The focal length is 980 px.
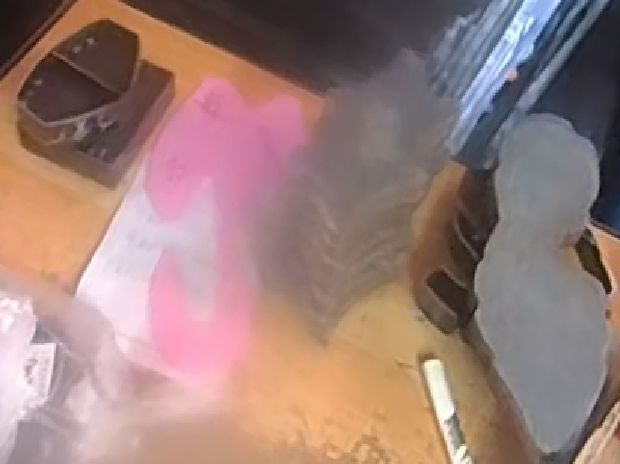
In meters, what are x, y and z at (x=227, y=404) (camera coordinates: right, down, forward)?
(-0.062, 0.126, 0.723)

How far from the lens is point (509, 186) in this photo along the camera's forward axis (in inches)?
30.32

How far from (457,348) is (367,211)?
188 millimetres

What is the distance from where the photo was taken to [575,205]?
79.2 centimetres

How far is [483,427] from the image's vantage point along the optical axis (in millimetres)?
762

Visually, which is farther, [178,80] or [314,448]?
[178,80]

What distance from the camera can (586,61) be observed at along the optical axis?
4.736 feet

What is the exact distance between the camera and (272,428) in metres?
0.729

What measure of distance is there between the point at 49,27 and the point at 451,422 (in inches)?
19.95

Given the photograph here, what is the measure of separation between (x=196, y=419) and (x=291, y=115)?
0.301 m

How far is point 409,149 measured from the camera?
66.1 cm

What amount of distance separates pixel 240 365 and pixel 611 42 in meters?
0.939

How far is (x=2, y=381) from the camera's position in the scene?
0.623 metres

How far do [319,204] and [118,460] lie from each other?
230 millimetres

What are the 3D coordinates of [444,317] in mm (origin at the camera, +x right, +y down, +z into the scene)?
(104, 66, 783)

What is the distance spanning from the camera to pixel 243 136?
86.8cm

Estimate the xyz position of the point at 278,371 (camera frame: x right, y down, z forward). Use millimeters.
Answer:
(-25, 105, 748)

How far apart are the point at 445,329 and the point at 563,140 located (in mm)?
184

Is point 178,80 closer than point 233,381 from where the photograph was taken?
No

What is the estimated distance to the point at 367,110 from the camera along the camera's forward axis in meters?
0.678
